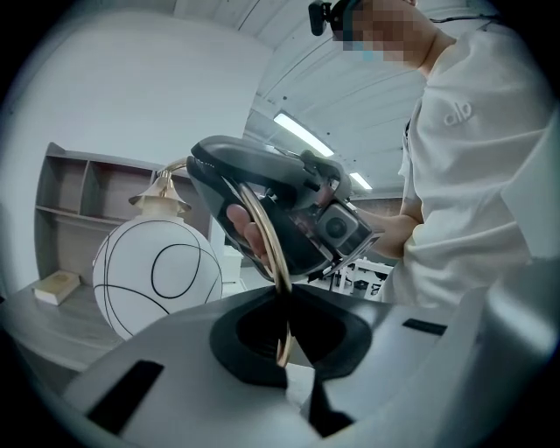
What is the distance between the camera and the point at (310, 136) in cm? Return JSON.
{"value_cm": 193}

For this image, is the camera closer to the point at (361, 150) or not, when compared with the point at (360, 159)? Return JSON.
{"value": true}

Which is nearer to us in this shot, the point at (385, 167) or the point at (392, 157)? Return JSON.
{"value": "point at (392, 157)"}

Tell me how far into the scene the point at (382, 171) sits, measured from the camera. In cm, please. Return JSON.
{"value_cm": 336}

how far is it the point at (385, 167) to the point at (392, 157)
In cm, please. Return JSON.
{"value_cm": 62}

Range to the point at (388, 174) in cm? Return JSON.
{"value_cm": 349}

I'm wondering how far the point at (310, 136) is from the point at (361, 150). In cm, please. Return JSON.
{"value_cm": 171}

